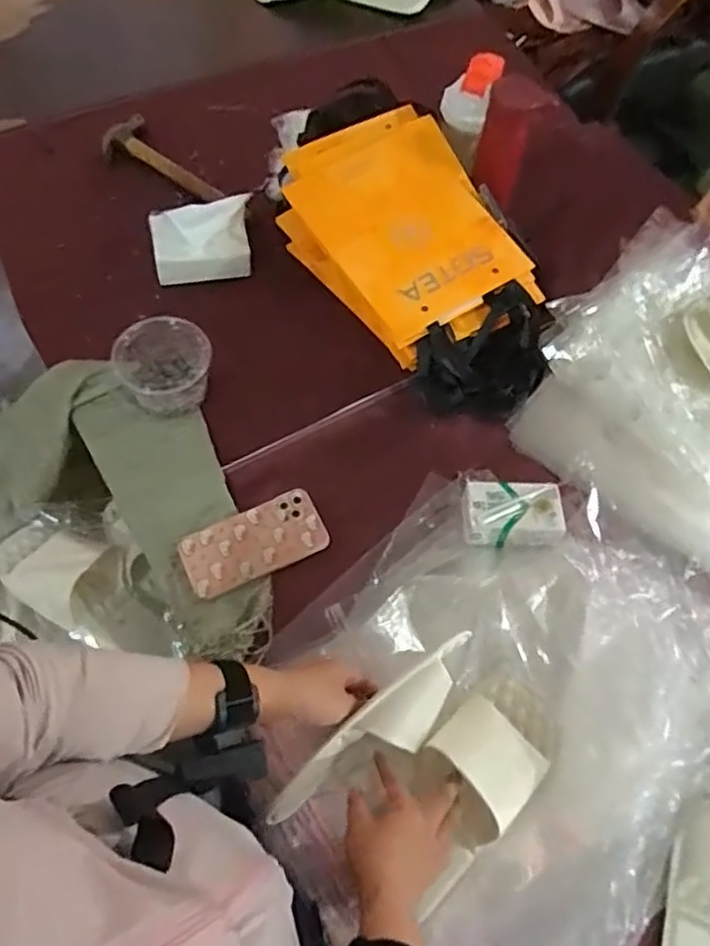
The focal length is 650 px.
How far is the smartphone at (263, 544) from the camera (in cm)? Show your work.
Edges: (186, 575), (321, 516)
Real size across the view: about 17.3 cm
Apparent size = sqrt((321 - 186)^2 + (575 - 516)^2) = 147 px
Depth = focal length * real size / apparent size = 650 * 17.3 / 147 = 76.5 cm
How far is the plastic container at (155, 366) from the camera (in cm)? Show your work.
Edges: (110, 359), (212, 359)
Real size across the view: about 12.9 cm
Apparent size = 212 - 110 = 102 px
Depth = focal length * real size / apparent size = 650 * 12.9 / 102 = 82.2 cm
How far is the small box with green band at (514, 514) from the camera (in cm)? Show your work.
Edges: (463, 514), (564, 514)
Real size across the view: about 11.9 cm
Apparent size = 564 - 463 = 101 px
Depth = focal length * real size / apparent size = 650 * 11.9 / 101 = 76.6 cm
